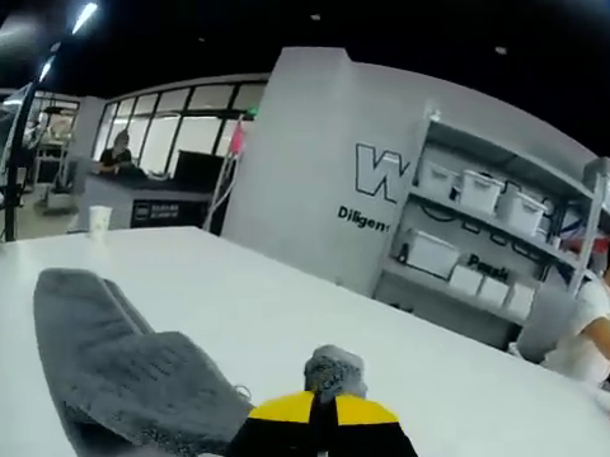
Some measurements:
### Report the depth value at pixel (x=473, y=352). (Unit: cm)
55.7 cm

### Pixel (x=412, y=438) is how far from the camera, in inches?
9.7 in

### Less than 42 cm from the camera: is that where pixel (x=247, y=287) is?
No

